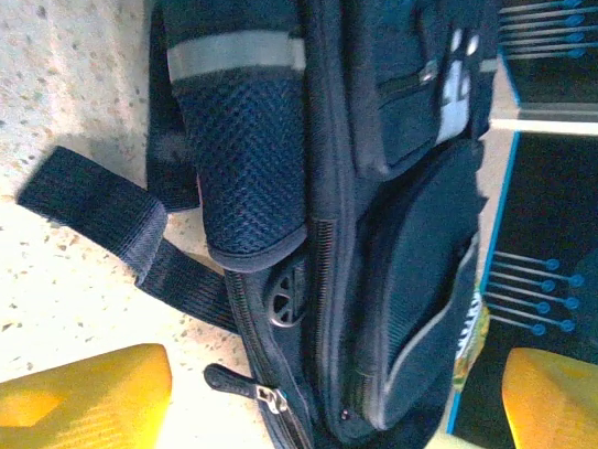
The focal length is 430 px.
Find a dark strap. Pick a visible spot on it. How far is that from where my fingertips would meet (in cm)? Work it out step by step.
Where the fingertips would meet: at (336, 370), depth ≈ 9.3 cm
Dark strap: at (72, 191), depth ≈ 15.1 cm
Forward = object depth - fingertip depth = 15.1 - 9.3 = 5.8 cm
Right of the fingertips ≈ -9.3 cm
Down from the fingertips ≈ -4.2 cm
Total distance = sqrt(forward^2 + right^2 + down^2) = sqrt(5.8^2 + (-9.3)^2 + (-4.2)^2) = 11.7 cm
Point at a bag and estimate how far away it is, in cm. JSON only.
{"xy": [322, 75], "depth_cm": 15.8}
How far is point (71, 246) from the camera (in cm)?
16.4
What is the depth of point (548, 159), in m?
0.75
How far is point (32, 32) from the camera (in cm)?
14.3
